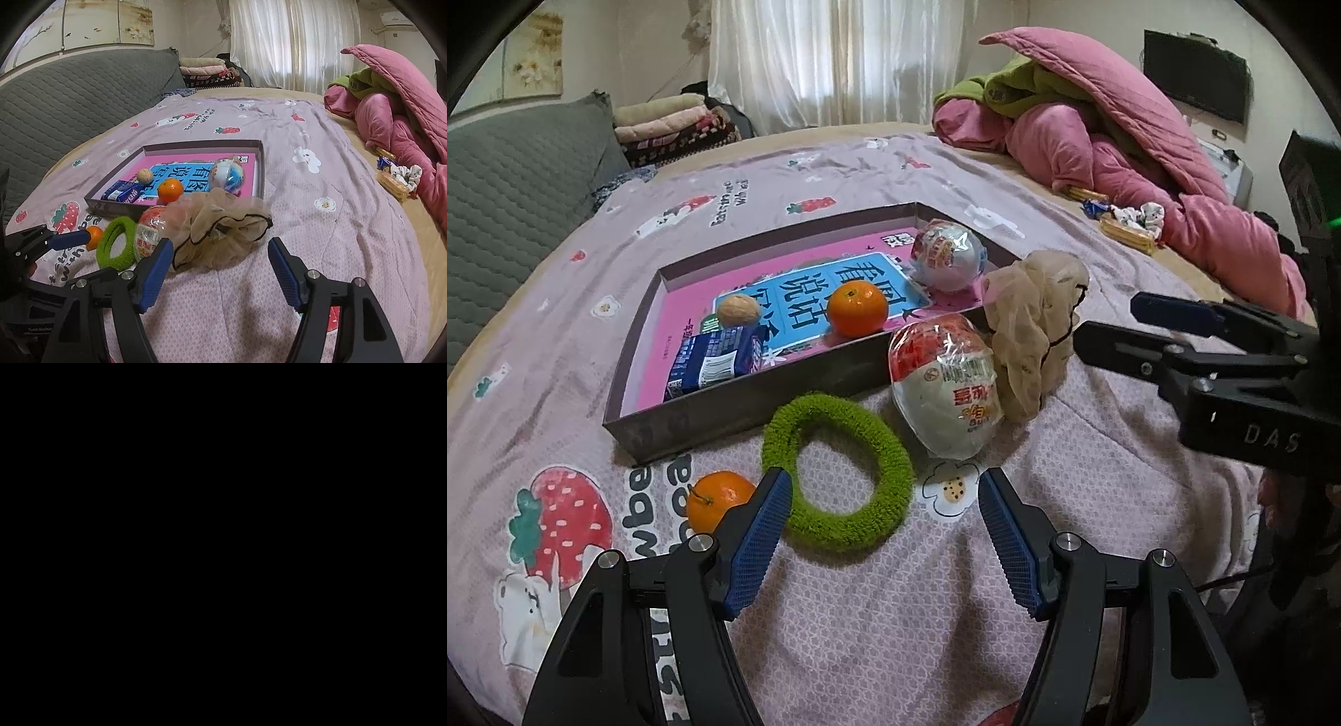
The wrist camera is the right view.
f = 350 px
> Does the red-and-white egg toy at (x=945, y=386) measure less than 0.07 m from side to side? Yes or no?
Yes.
> Calculate the distance from the blue packet at (x=716, y=357) to the shallow box at (x=738, y=415).
0.038 m.
> The red-and-white egg toy at (x=945, y=386) — real length?
0.070 m.
> How do the round toy egg at (x=948, y=255) and the loose orange at (x=718, y=499) compare, which is closer to the camera?
The loose orange.
